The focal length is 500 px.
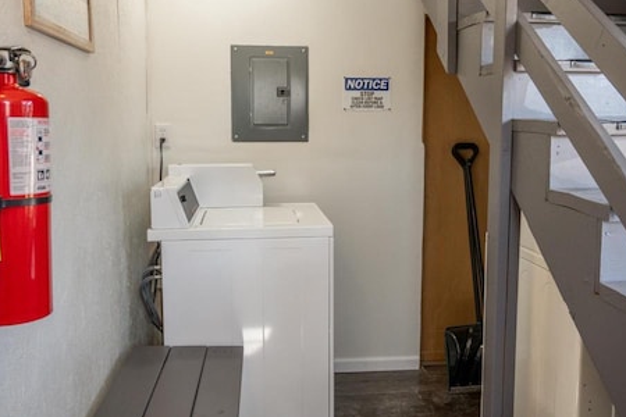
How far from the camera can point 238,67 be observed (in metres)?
2.68

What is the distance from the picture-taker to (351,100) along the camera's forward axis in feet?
9.10

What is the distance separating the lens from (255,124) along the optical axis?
107 inches

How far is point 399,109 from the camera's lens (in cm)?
281

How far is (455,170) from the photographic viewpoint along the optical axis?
2.92m

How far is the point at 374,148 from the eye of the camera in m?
2.83

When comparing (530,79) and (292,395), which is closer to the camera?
(530,79)

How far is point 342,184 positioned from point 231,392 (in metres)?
1.38

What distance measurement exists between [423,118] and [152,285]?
171 centimetres

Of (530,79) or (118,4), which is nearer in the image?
(530,79)

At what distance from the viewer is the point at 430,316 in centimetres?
301

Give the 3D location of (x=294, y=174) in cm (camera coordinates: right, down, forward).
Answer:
(-10, -19, 280)

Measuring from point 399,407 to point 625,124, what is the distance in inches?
71.0

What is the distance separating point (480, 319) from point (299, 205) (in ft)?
3.92

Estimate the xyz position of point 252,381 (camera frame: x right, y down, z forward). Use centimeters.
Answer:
(-25, 71, 214)

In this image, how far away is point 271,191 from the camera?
9.17 feet

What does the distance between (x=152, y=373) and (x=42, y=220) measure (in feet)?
3.72

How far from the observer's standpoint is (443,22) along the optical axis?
2036mm

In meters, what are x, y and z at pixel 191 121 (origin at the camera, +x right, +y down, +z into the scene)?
(-0.65, -0.47, 2.70)

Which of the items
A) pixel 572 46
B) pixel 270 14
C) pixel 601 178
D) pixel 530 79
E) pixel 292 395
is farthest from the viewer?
pixel 270 14

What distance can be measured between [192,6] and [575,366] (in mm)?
2378

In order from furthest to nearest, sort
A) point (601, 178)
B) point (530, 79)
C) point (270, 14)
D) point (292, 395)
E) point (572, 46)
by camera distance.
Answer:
point (270, 14) → point (292, 395) → point (572, 46) → point (530, 79) → point (601, 178)

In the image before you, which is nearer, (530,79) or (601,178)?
(601,178)
